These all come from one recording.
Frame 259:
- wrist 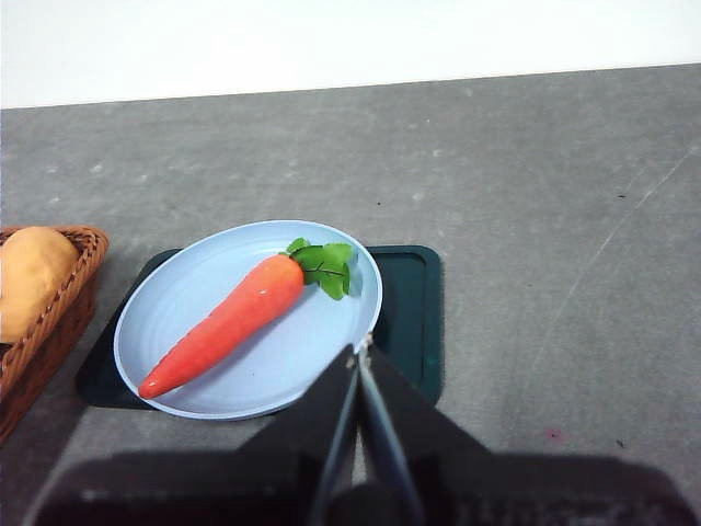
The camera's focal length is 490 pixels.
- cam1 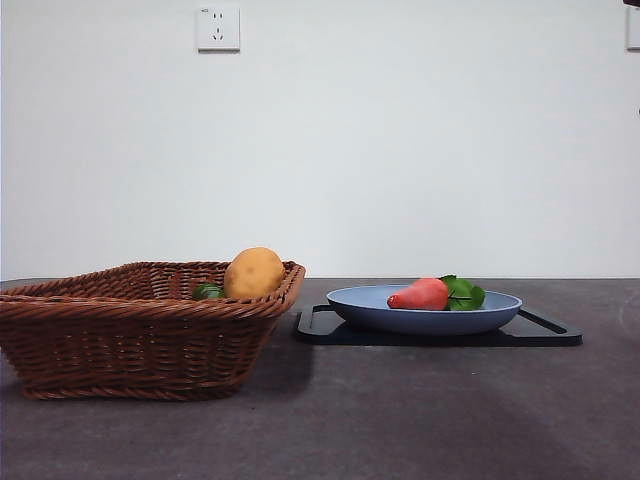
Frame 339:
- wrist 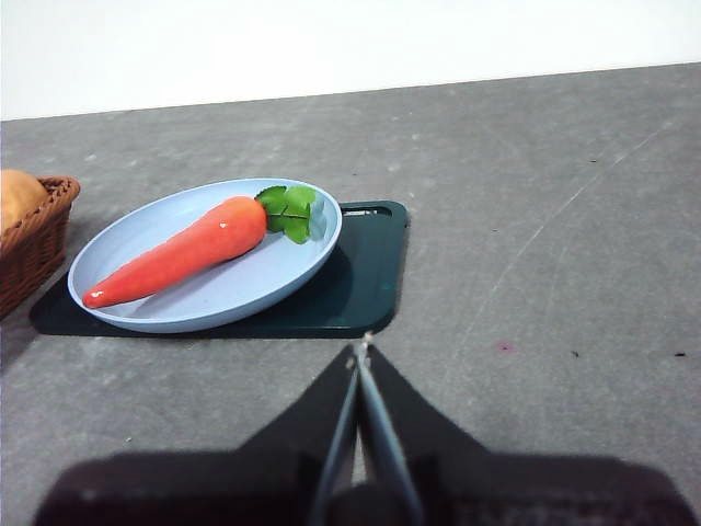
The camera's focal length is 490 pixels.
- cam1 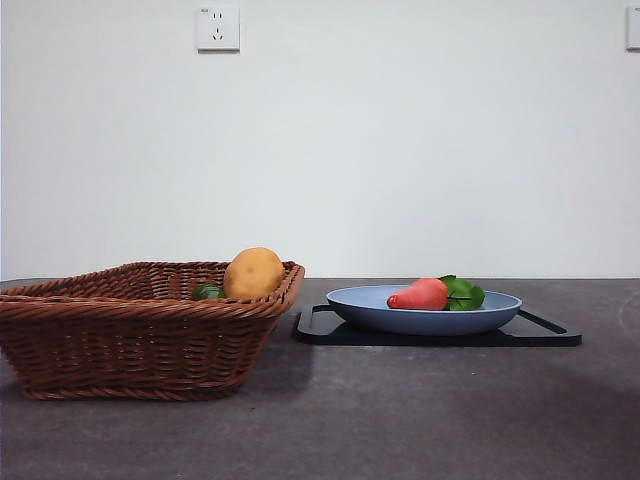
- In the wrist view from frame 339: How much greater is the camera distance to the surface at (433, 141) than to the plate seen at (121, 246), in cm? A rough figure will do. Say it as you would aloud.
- fifteen centimetres
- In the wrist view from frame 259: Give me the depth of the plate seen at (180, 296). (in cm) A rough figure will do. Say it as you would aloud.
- forty centimetres
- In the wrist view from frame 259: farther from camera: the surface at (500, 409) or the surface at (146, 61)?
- the surface at (146, 61)
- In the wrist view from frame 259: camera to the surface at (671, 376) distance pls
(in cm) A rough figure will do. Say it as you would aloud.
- thirty-two centimetres
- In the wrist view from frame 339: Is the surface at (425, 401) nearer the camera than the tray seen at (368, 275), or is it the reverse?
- the surface at (425, 401)
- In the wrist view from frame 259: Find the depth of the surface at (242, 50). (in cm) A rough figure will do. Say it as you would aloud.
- sixty-nine centimetres
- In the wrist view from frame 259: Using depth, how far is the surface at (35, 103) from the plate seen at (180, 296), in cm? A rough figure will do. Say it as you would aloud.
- sixty-two centimetres
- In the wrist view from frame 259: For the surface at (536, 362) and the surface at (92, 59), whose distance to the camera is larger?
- the surface at (92, 59)
